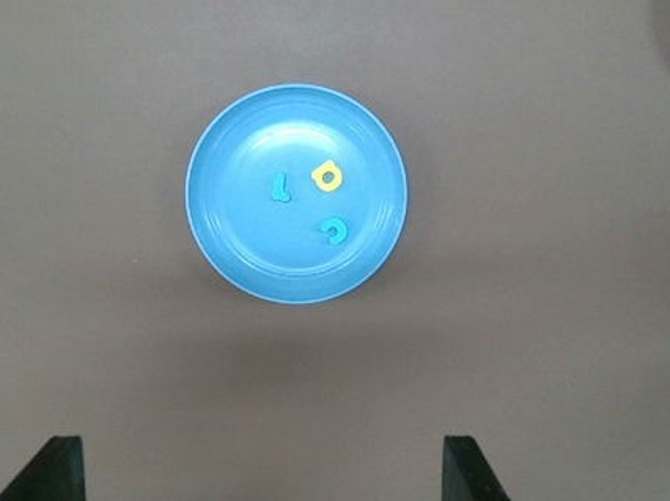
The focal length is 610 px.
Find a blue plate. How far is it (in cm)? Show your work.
Pixel: (252, 244)
Opposite edges: (184, 194), (408, 194)
Size in pixels = 408 - 184 = 224 px
True size: about 19.9 cm
Depth = focal length * true size / size in pixels = 610 * 19.9 / 224 = 54.2 cm
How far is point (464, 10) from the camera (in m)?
0.545
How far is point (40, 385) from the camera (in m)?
0.593
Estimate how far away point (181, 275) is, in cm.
57.8
